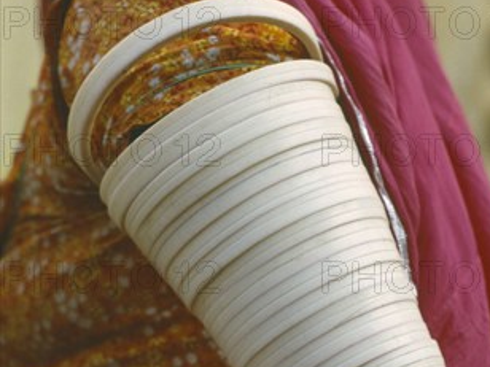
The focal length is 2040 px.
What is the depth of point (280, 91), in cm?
98.8
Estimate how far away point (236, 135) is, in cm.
97.6
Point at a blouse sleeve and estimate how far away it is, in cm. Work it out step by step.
Pixel: (167, 64)
Edges: (59, 61), (291, 35)
Span in the image = √((291 - 59)² + (61 - 35)²) = 233 px
Real span ≈ 11.5 cm
Distance from the camera = focal length · real span / span in the image = 2040 · 11.5 / 233 = 100.7 cm
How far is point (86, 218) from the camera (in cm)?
113.0
